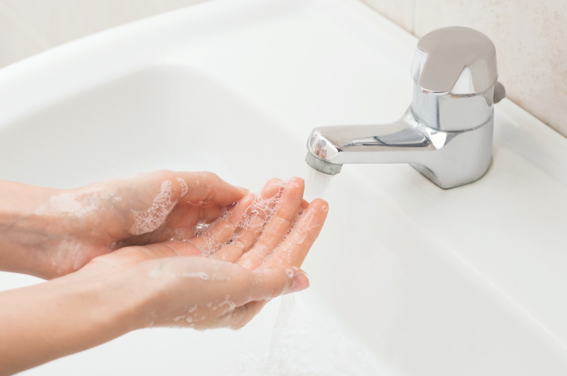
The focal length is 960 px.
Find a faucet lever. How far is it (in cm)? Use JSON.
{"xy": [455, 62], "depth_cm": 57.6}
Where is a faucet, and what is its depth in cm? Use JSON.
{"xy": [429, 116], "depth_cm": 60.5}
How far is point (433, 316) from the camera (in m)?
0.626
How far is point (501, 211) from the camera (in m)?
0.624
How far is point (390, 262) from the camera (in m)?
0.646
